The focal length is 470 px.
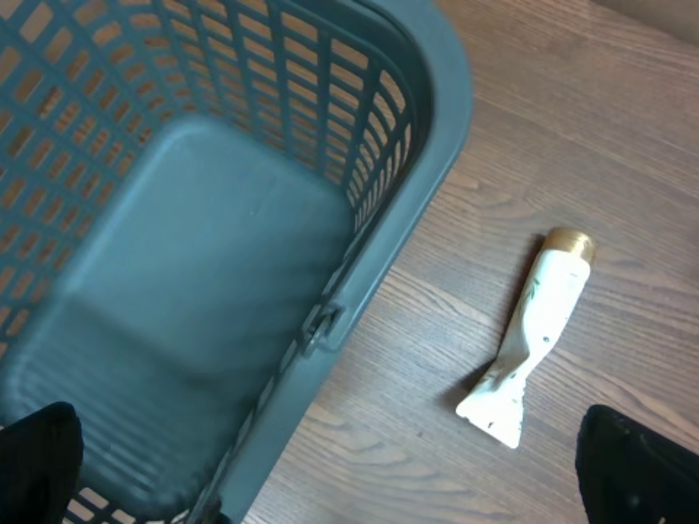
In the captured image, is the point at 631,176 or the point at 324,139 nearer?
the point at 324,139

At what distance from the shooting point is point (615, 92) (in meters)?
0.527

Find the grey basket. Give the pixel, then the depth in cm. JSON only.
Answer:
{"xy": [423, 133], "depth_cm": 22.4}

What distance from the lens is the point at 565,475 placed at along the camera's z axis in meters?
0.463

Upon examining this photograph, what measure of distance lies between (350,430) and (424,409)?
0.076 meters

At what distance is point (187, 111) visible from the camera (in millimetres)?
480

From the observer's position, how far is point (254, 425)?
208 millimetres

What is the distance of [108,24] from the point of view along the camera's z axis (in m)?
0.349

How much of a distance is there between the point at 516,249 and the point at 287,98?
279mm

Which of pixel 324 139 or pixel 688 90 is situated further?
pixel 688 90

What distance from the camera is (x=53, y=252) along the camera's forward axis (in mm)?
429

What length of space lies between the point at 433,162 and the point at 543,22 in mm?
437

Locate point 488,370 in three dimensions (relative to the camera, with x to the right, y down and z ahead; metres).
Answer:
(0.136, 0.107, 0.472)

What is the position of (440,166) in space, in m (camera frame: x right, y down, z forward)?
(0.040, -0.042, 0.210)

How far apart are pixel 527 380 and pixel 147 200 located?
42.6 centimetres

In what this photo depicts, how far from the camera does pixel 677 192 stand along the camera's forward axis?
51.1 cm

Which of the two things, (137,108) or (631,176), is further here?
(631,176)

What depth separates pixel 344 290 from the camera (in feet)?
0.662
